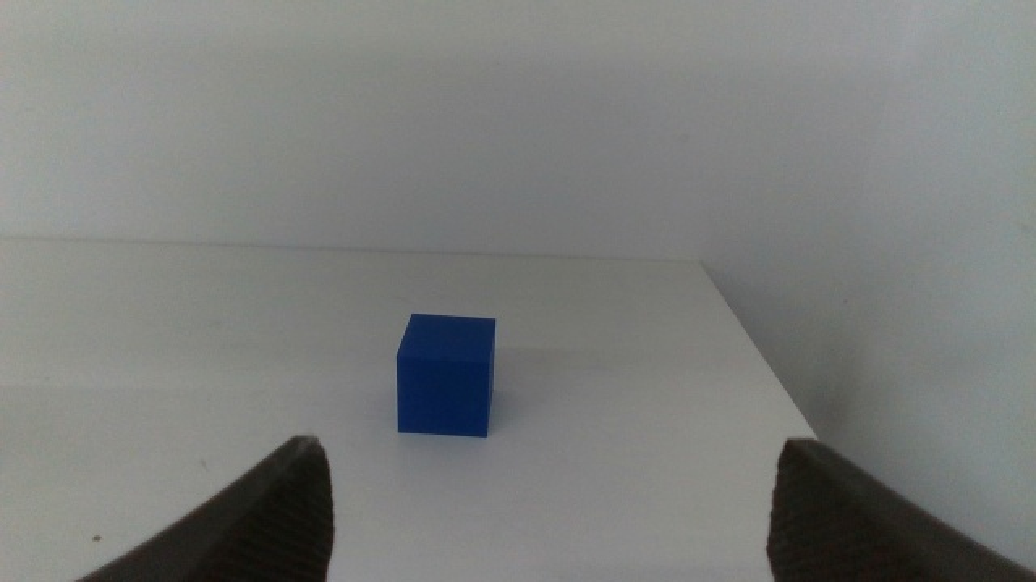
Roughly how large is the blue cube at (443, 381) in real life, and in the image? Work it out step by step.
Real size: about 6.9 cm
Edge pixels: (440, 433), (448, 316)
Size in the image = sqrt((448 - 440)^2 + (433 - 316)^2) = 117 px
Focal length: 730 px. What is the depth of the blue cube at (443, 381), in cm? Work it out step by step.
Depth = focal length * real size / size in the image = 730 * 6.9 / 117 = 43.1 cm
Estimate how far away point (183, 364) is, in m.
0.457
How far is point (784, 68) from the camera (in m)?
0.610
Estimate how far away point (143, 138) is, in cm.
61.0
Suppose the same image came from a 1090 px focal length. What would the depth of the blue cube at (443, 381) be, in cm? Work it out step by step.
Depth = focal length * real size / size in the image = 1090 * 6.9 / 117 = 64.3 cm
